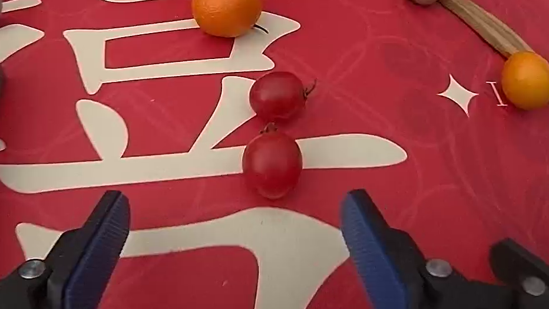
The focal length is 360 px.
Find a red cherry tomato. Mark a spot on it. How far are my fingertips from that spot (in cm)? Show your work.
Where the fingertips would meet: pixel (233, 197), depth ≈ 13.1 cm
Red cherry tomato: pixel (274, 156), depth ≈ 12.9 cm
Ahead = object depth − fingertip depth = 12.9 − 13.1 = -0.2 cm
Right of the fingertips ≈ 1.4 cm
Down from the fingertips ≈ -1.5 cm
Straight-line distance = √(ahead² + right² + down²) = √((-0.2)² + 1.4² + (-1.5)²) = 2.1 cm
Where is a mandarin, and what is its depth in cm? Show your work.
Location: (225, 4)
Edges: (192, 3), (261, 3)
Size in the image = 261 − 192 = 69 px
True size ≈ 3.4 cm
Distance = focal length × true size / size in the image = 360 × 3.4 / 69 = 17.7 cm
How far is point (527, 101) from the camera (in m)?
0.154
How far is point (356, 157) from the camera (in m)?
0.151
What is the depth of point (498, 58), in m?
0.194
